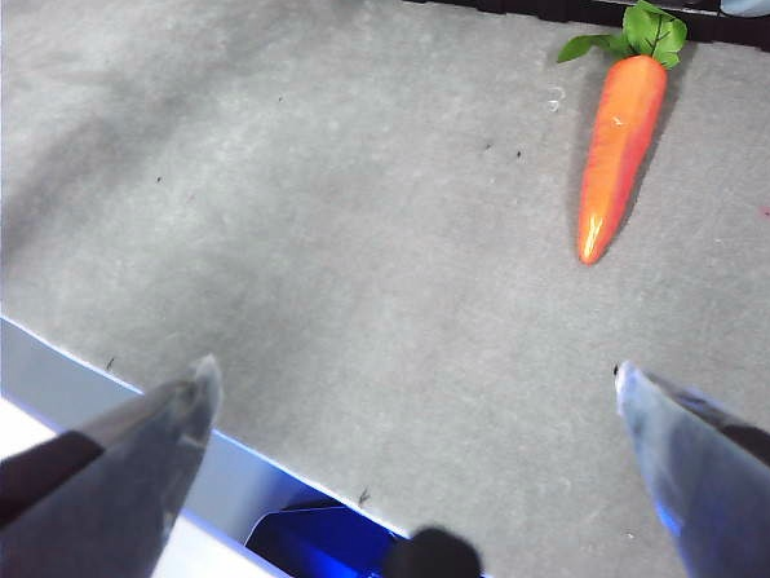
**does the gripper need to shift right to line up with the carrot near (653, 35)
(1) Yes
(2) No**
(1) Yes

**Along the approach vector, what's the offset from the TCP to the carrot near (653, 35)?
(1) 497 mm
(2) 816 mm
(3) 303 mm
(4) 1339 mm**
(3) 303 mm

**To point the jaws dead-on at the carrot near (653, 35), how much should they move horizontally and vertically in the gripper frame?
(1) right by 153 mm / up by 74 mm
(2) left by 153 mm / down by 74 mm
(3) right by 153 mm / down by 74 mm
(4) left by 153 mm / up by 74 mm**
(1) right by 153 mm / up by 74 mm

